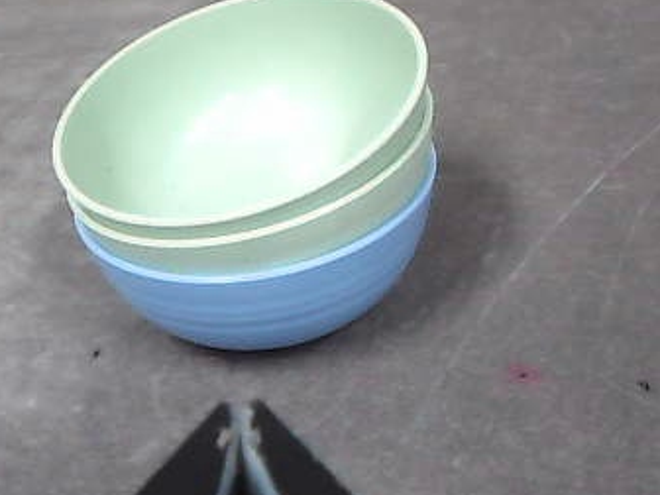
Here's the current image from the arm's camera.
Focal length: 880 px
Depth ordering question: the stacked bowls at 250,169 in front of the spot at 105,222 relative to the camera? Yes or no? no
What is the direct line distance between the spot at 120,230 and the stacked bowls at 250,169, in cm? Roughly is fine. ~11 cm
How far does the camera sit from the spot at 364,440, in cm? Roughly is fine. ~29 cm
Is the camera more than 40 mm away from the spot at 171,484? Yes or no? yes
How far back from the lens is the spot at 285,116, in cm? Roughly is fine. ~38 cm
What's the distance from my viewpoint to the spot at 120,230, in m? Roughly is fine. ~0.28 m
